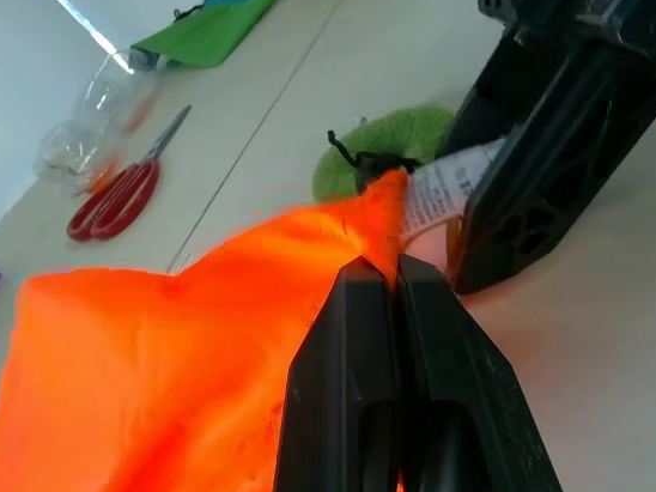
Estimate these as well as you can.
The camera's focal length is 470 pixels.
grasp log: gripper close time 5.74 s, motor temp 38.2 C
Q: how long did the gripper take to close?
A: 5.74 s
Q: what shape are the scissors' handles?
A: rounded loops
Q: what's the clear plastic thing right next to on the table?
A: It's next to the red-handled scissors.
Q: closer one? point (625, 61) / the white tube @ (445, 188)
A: Point (625, 61)
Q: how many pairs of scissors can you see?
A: There is one pair of scissors.
